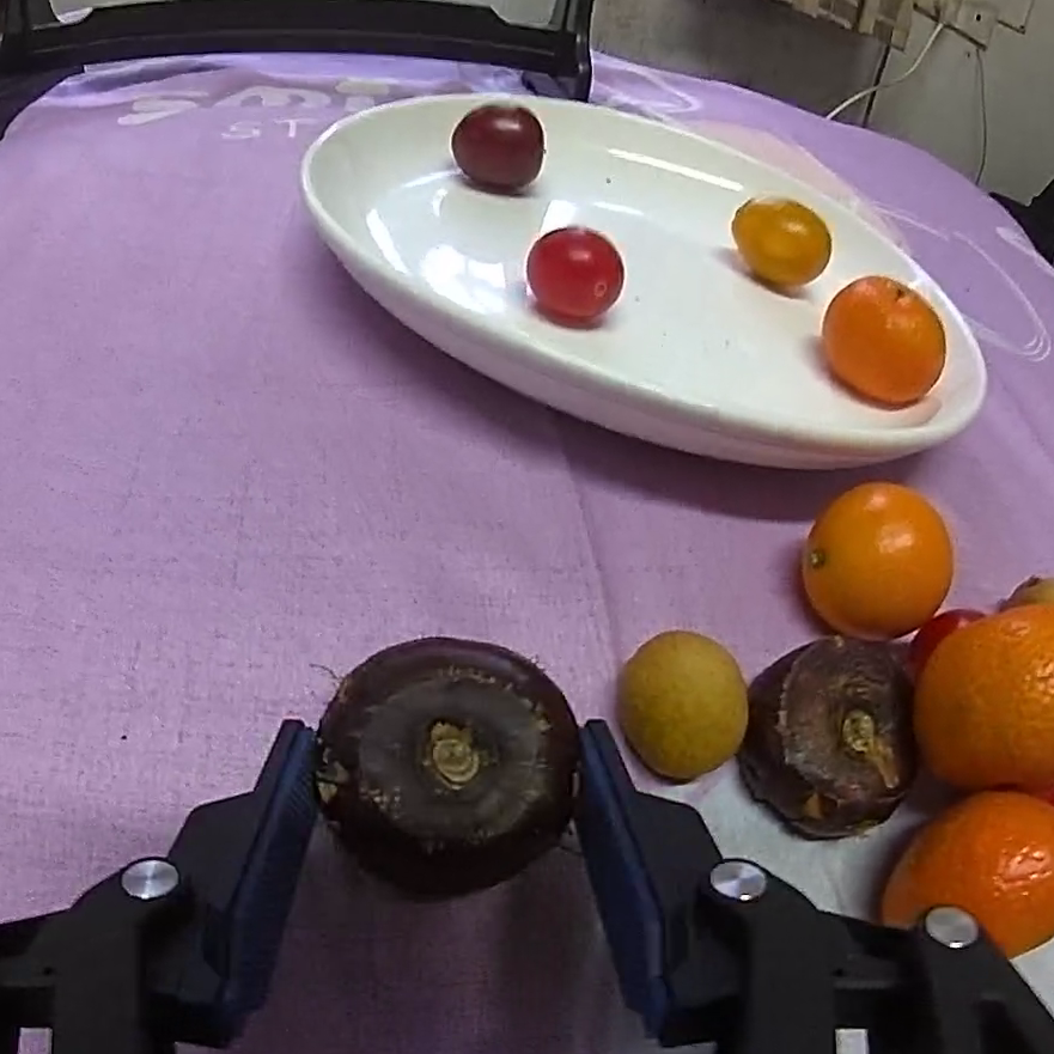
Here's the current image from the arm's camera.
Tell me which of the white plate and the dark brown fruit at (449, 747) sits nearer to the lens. The dark brown fruit.
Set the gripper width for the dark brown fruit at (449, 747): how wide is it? Approximately 3.9 centimetres.
